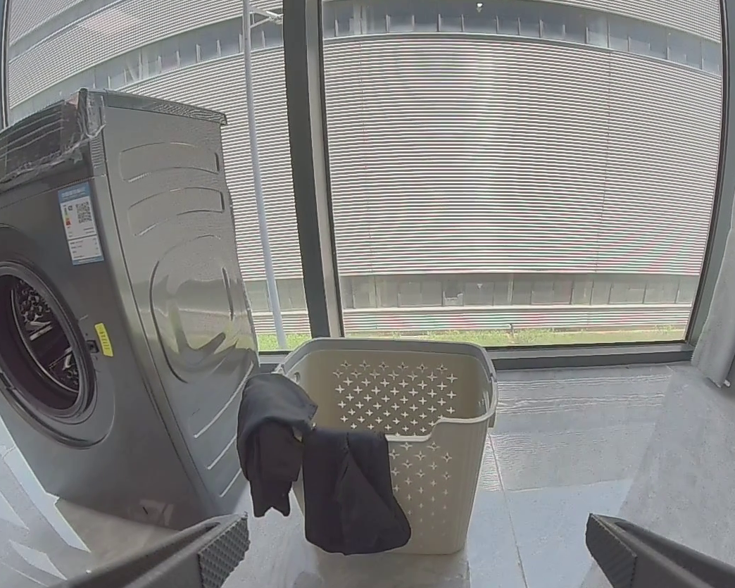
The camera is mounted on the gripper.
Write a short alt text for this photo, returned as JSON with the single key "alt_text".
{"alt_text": "A light-coloured basket with dark cloth hanging over its edge, beside a grey front-loading machine and large windows."}
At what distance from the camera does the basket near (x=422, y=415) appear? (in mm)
745 mm
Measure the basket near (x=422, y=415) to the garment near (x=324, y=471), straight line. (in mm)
309 mm
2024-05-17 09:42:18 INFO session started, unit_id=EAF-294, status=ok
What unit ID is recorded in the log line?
EAF-294
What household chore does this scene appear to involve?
Doing laundry
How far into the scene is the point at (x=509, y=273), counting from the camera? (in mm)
1181 mm
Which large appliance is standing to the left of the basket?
A washing machine
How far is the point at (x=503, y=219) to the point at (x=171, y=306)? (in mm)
969 mm
